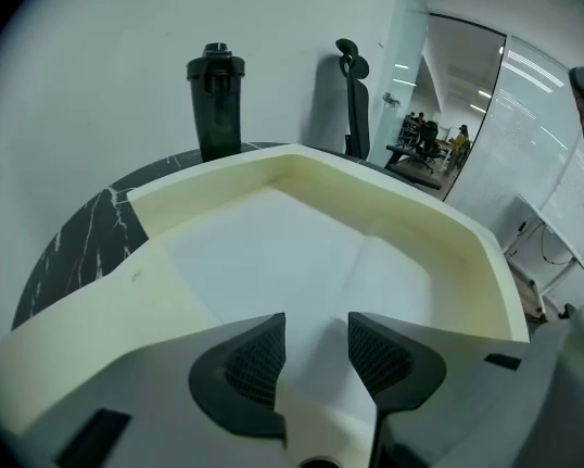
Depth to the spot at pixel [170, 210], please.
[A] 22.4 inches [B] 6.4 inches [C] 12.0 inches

B

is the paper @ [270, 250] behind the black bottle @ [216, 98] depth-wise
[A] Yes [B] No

B

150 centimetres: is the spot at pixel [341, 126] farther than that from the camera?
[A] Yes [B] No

B

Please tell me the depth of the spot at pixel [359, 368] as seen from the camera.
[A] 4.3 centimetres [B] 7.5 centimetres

B

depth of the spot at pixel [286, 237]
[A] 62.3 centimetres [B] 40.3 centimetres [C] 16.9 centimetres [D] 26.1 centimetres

C

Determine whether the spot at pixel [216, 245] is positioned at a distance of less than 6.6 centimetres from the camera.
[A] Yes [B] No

B

